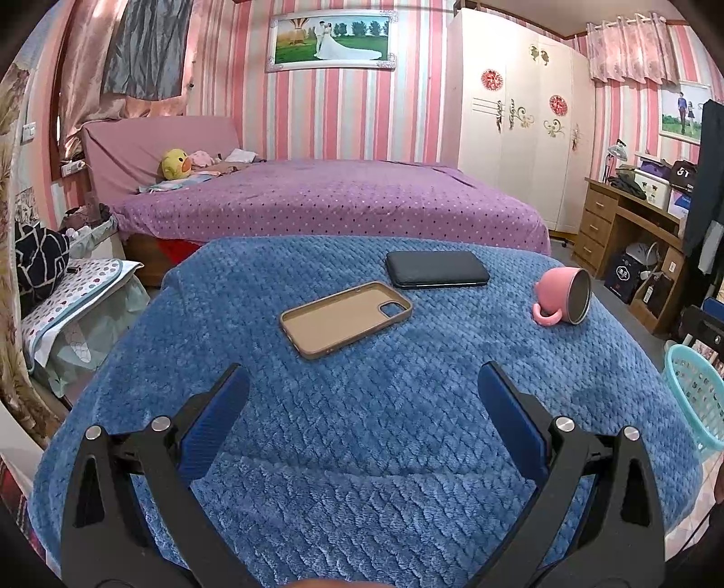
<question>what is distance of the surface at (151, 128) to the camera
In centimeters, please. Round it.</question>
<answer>123 cm</answer>
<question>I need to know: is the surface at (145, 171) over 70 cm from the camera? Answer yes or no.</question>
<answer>yes</answer>
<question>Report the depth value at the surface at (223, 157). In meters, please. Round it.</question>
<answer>2.21 m</answer>
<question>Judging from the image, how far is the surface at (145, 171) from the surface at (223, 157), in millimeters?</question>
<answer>1097 mm</answer>
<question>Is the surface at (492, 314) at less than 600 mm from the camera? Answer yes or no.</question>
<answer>yes</answer>
